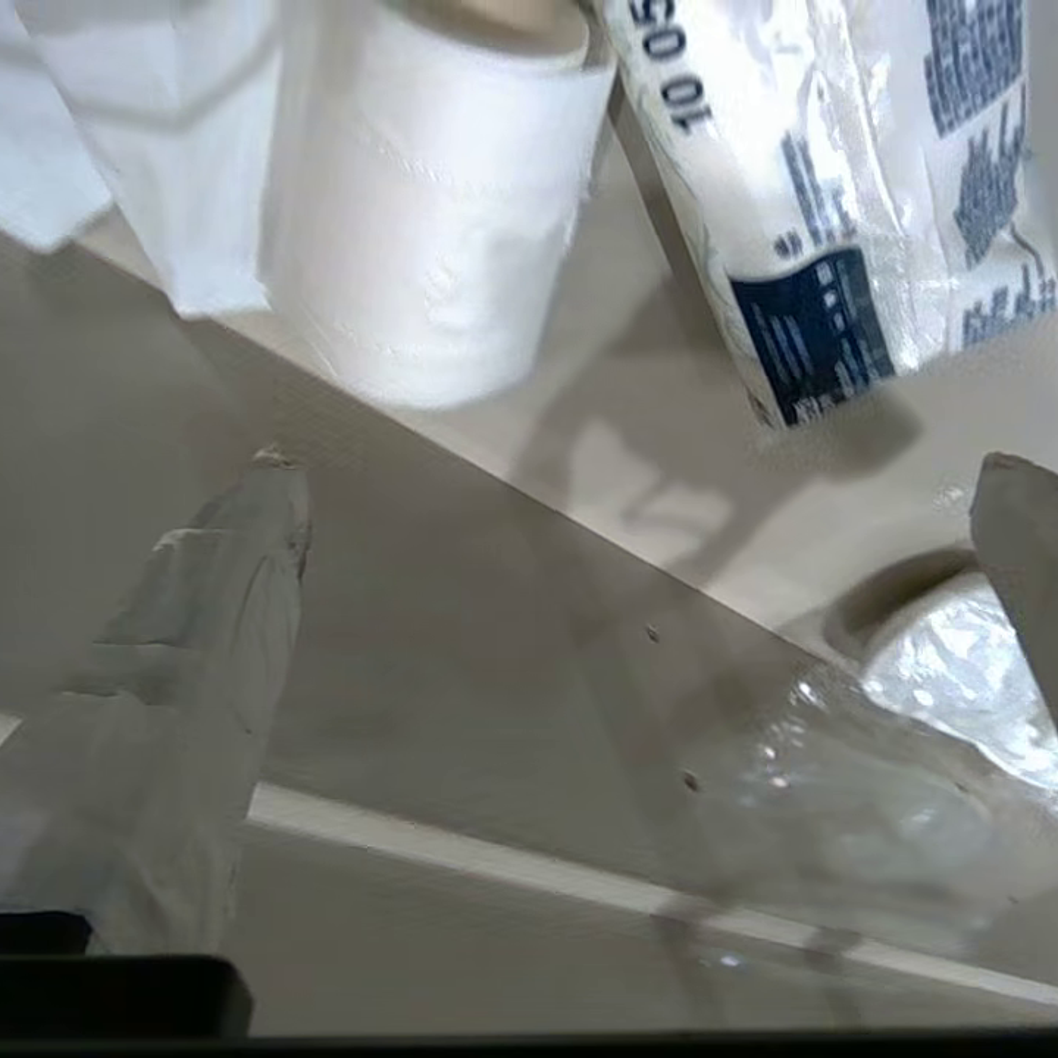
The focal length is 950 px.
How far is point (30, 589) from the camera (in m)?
0.199
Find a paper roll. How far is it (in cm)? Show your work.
Location: (434, 185)
Edges: (291, 168), (573, 221)
Size in pixels = √((573 - 291)² + (221 - 168)²) = 287 px
Actual size ≈ 7.1 cm
Distance = focal length · actual size / size in pixels = 950 · 7.1 / 287 = 23.5 cm
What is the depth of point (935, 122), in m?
0.232
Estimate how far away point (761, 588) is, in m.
0.436
